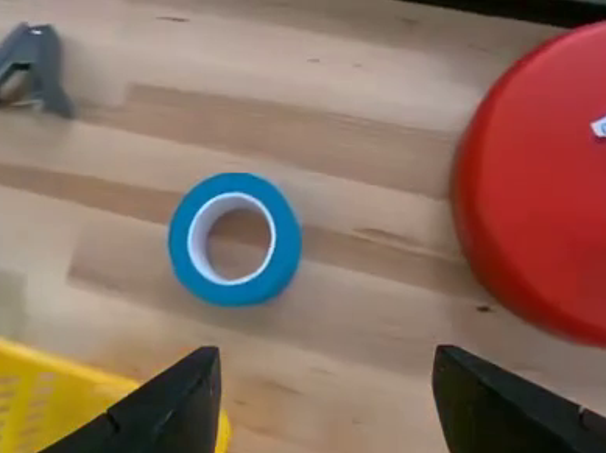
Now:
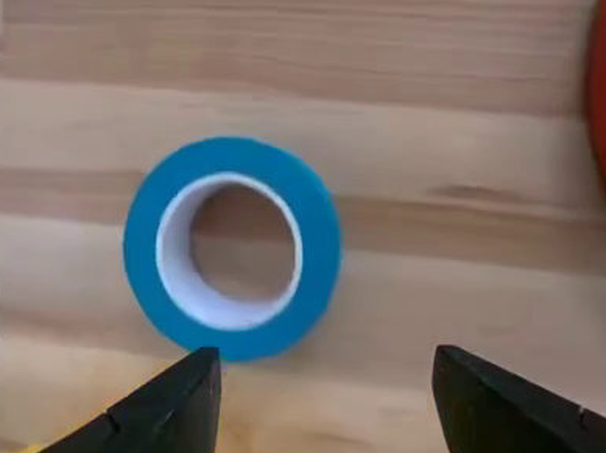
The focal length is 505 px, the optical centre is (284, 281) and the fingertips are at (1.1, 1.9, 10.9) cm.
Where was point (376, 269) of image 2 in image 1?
[319, 271]
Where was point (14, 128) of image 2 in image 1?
[115, 158]
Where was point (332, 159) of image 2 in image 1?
[303, 202]
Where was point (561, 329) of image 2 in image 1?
[431, 326]
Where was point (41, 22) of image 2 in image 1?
[148, 103]
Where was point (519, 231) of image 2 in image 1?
[407, 260]
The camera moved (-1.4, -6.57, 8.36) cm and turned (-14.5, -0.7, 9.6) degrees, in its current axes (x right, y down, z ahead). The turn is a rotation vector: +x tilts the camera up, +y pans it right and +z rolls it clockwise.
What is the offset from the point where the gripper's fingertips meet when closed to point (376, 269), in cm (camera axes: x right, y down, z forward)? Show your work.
In image 1: (319, 271)
Lens distortion: small
Without the rotation = (319, 271) rotated by (14.5, 0.7, -9.6) degrees = (313, 134)
Shift in y = 134 - 269 = -135 px
Pixels from centre = 134 - 281 = -147 px
Depth = (focal length × move down - pixels from centre × move ahead) / shift = (505 × (-6.57) - (-147) × 8.36) / (-135) = (-3317.85 - (-1228.92)) / (-135) = -2088.93 / (-135) = 15.5 cm
Right of the camera = (x - centre x) × depth / focal length = (376 - 284) × 15.5 / 505 = 2.8 cm
Down from the camera = (y - centre y) × depth / focal length = (269 - 281) × 15.5 / 505 = -0.4 cm
Offset = (right, down, depth) - fingertips = (2.8, -0.4, 15.5) - (1.1, 1.9, 10.9) = (1.7, -2.3, 4.6) cm
Between the fingers? no
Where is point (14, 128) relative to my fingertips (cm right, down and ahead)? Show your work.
In image 1: (115, 158)
Lens distortion: small
Without the rotation = (115, 158) rotated by (14.5, 0.7, -9.6) degrees = (75, 46)
Shift in y = 46 - 128 = -82 px
Pixels from centre = 46 - 281 = -235 px
Depth = (focal length × move down - pixels from centre × move ahead) / shift = (505 × (-6.57) - (-235) × 8.36) / (-82) = (-3317.85 - (-1964.6)) / (-82) = -1353.25 / (-82) = 16.5 cm
Right of the camera = (x - centre x) × depth / focal length = (14 - 284) × 16.5 / 505 = -8.8 cm
Down from the camera = (y - centre y) × depth / focal length = (128 - 281) × 16.5 / 505 = -5.0 cm
Offset = (right, down, depth) - fingertips = (-8.8, -5.0, 16.5) - (1.1, 1.9, 10.9) = (-9.9, -6.9, 5.6) cm
Between the fingers? no
